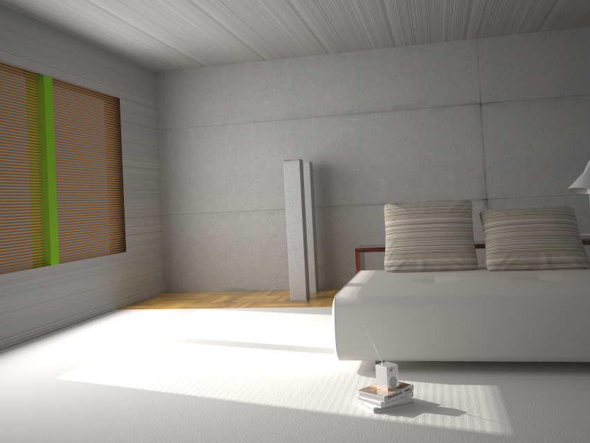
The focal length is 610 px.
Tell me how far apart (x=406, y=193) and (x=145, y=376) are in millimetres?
4592

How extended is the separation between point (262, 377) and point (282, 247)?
4217 mm

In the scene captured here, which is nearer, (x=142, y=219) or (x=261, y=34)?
(x=261, y=34)

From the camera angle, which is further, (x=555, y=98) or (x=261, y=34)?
(x=555, y=98)

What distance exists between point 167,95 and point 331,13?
3.23m

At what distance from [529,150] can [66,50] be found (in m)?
5.60

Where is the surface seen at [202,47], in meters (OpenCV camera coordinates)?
(-1.14, -2.15, 7.46)

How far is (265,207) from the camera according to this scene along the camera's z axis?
8402 mm

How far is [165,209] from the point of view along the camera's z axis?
8743 mm

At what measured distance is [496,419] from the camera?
3214 mm

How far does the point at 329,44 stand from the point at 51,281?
4.27 meters

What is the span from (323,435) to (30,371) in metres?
2.67

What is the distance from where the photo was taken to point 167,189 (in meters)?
8.72

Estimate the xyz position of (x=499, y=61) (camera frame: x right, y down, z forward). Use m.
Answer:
(2.59, -2.03, 7.63)

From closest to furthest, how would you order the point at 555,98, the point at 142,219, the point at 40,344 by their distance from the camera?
the point at 40,344
the point at 555,98
the point at 142,219

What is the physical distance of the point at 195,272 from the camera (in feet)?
28.4

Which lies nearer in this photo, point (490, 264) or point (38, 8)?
point (490, 264)

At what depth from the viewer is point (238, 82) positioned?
8.42 meters

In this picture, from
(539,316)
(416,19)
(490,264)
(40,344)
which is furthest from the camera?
(416,19)

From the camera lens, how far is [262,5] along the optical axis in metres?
5.96

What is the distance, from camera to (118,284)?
752 centimetres

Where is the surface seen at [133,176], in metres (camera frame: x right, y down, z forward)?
(-2.10, -0.59, 7.97)

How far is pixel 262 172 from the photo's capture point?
839 cm
